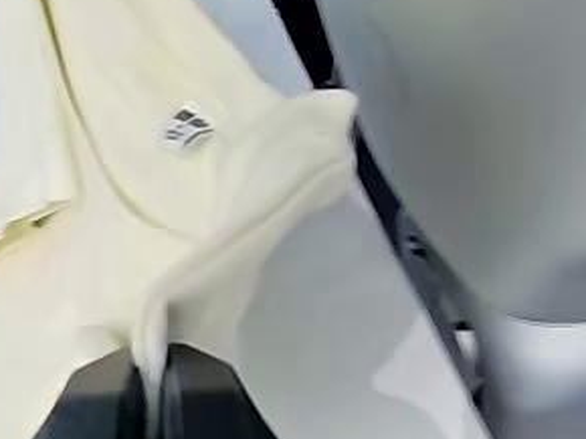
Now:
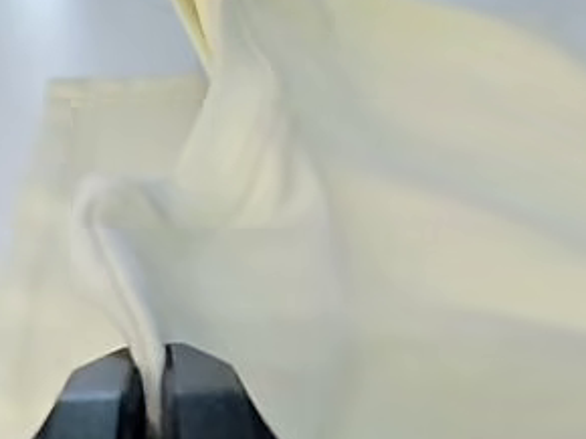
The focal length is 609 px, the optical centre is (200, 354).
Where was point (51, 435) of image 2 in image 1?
on the gripper
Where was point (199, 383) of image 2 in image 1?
on the gripper
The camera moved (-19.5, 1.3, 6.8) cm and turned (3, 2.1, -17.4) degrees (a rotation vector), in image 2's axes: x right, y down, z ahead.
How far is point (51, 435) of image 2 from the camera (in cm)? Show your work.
In image 1: it moves with the camera, so can't triangulate
Depth ≈ 7.1 cm
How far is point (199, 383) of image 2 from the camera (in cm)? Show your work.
In image 1: it moves with the camera, so can't triangulate
Depth ≈ 7.8 cm
